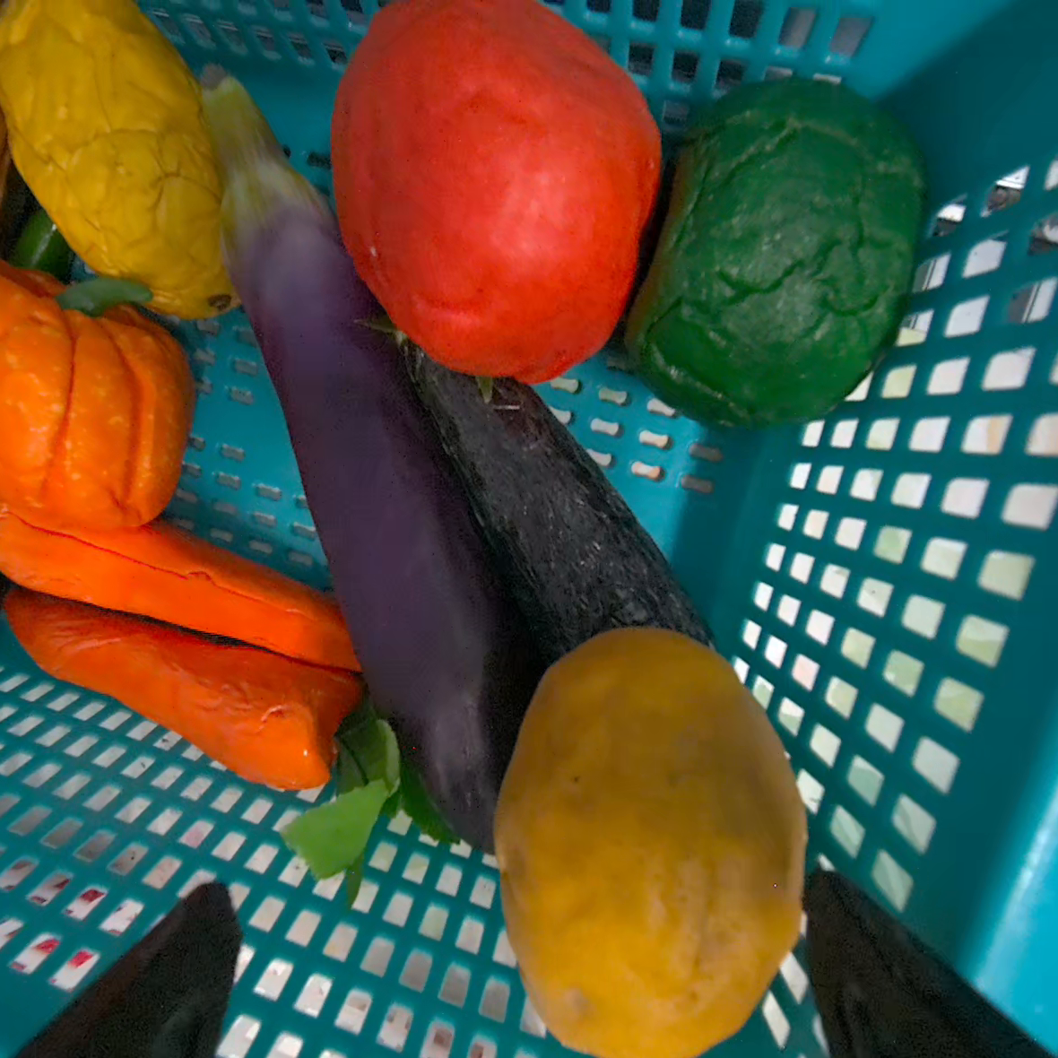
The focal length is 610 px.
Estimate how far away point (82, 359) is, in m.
0.155
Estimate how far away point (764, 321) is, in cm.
11.9
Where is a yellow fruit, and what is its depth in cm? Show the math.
Position in the image: (649, 804)
Edges: (497, 848), (803, 848)
Apparent span = 803 − 497 = 306 px
Real span ≈ 5.1 cm
Depth = focal length × real span ÷ apparent span = 610 × 5.1 ÷ 306 = 10.2 cm
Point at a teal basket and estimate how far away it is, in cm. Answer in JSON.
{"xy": [972, 566], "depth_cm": 10.5}
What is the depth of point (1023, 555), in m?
0.096
